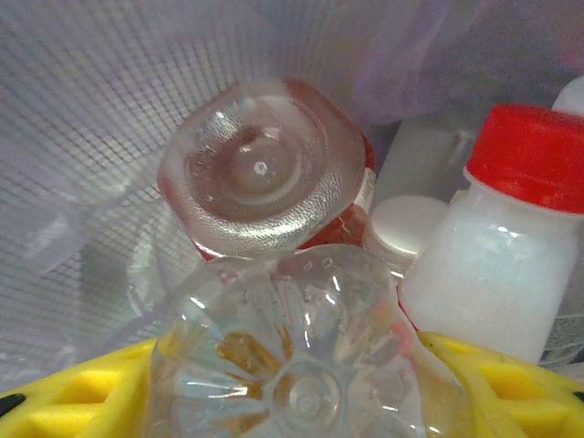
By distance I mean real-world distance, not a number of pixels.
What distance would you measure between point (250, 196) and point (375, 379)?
73 millimetres

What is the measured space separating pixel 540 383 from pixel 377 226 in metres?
0.072

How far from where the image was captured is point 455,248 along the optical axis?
0.098m

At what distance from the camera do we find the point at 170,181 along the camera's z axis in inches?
4.73

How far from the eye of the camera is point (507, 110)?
94 millimetres

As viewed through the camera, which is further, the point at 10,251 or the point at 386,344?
the point at 10,251

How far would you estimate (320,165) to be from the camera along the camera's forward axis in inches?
4.57

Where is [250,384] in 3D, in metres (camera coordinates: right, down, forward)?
(-0.008, 0.030, 0.064)

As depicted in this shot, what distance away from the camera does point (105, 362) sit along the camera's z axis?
0.076m

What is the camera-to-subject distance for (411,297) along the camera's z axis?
0.336 ft

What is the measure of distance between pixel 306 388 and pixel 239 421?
0.013 metres

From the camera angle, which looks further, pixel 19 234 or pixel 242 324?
pixel 19 234

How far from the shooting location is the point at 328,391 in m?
0.062

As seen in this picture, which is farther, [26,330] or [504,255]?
[26,330]

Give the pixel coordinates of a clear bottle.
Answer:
(302, 355)

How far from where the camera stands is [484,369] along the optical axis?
2.80 inches

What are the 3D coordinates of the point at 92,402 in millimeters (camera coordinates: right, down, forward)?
(-41, 37, 72)
